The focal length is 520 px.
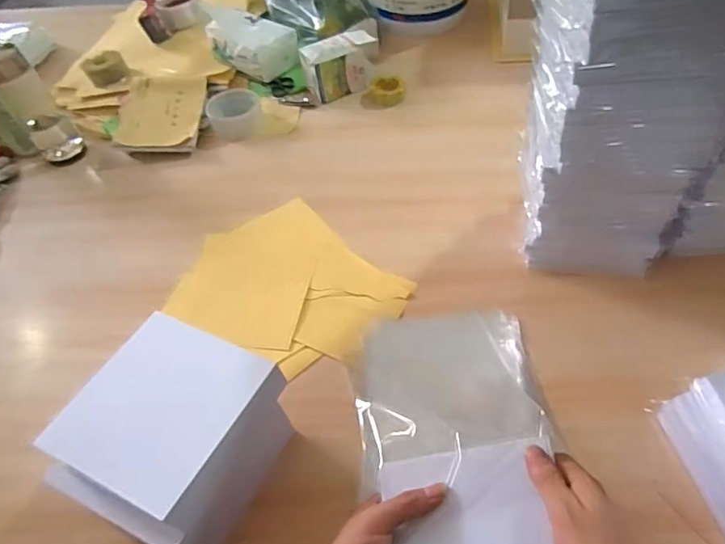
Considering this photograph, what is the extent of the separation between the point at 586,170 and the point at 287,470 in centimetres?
45.6

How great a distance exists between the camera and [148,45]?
1134 millimetres

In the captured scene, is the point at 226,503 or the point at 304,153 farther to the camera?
the point at 304,153

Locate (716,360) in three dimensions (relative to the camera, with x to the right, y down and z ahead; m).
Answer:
(0.410, 0.102, 0.550)

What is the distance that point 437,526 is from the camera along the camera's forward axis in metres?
0.430

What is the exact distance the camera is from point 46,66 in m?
1.223

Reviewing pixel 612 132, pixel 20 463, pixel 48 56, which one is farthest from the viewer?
pixel 48 56

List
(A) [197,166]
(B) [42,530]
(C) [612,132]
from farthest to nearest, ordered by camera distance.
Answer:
(A) [197,166] → (B) [42,530] → (C) [612,132]

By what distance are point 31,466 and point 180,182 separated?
46.3cm

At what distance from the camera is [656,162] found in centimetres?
50.6

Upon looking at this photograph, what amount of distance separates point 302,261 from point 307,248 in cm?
2.2

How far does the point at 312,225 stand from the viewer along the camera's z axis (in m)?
0.778

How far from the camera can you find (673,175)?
0.513m

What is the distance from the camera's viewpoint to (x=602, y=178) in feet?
1.768

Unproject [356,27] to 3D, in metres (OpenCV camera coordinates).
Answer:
(-0.004, -0.475, 1.010)

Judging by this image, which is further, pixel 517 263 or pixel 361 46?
pixel 361 46

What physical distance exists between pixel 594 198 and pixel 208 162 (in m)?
0.646

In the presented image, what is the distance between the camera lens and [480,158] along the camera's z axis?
34.54 inches

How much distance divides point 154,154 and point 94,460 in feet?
1.991

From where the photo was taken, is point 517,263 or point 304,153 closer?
point 517,263

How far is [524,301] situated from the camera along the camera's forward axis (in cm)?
64.6

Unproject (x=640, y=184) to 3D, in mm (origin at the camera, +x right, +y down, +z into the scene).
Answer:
(309, -97, 535)

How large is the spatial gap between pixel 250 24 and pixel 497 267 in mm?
686
